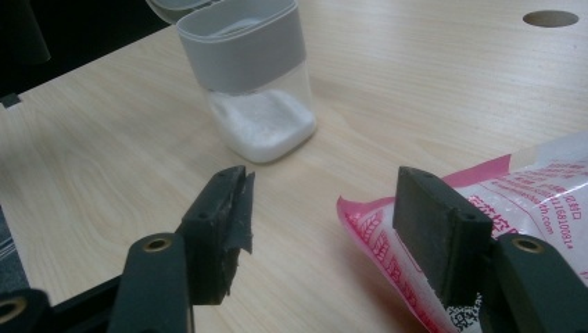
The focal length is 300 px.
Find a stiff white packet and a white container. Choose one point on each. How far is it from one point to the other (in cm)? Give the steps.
Stiff white packet: pixel (526, 188), depth: about 13.2 cm
White container: pixel (239, 33), depth: about 17.5 cm
Gap in the image plane: about 16.0 cm
Depth gap = 17.5 - 13.2 = 4.3 cm
Straight-line distance = sqrt(gap in the image plane^2 + depth gap^2) = sqrt(16.0^2 + 4.3^2) = 16.6 cm
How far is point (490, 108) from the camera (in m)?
0.247
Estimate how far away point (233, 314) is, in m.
0.166
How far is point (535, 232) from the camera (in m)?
0.117
